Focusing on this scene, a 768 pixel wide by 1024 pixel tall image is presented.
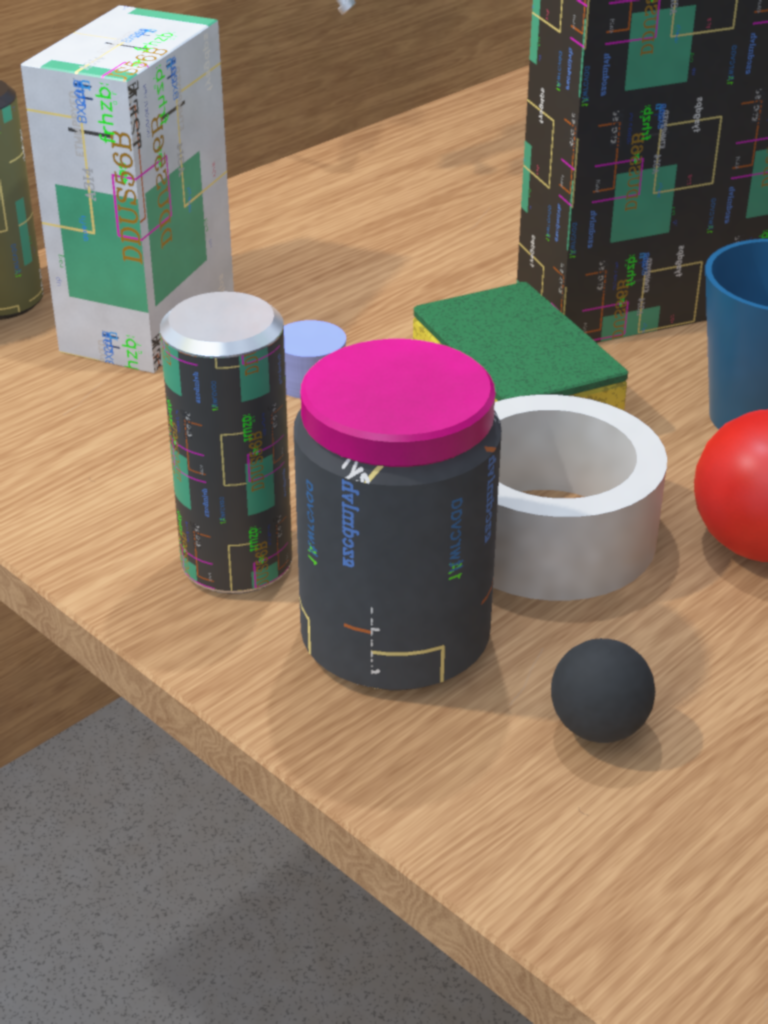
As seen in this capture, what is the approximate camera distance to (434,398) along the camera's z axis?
62.7cm

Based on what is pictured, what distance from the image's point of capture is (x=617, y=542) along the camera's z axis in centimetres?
72.2

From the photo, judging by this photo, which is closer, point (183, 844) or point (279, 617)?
point (279, 617)

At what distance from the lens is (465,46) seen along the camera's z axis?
1642mm

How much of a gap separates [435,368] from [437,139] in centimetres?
57.2

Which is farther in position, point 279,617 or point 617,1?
point 617,1

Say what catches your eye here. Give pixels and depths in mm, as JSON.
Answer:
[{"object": "ball", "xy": [603, 690], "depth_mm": 630}, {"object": "jar", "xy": [396, 512], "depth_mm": 620}]

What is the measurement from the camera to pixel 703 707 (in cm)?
67.5

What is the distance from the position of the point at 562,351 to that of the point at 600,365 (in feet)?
0.08

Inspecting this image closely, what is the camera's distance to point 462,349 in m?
0.84

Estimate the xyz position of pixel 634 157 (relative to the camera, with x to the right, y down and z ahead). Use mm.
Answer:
(137, -194, 865)

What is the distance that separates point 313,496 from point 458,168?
1.824 ft

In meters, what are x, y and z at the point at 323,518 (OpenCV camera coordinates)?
(-0.024, 0.003, 0.637)

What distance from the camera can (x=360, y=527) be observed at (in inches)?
24.71

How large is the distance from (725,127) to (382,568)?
0.39 meters

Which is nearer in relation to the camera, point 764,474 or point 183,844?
point 764,474

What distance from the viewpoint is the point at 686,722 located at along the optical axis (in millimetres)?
667

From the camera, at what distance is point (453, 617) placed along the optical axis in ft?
2.17
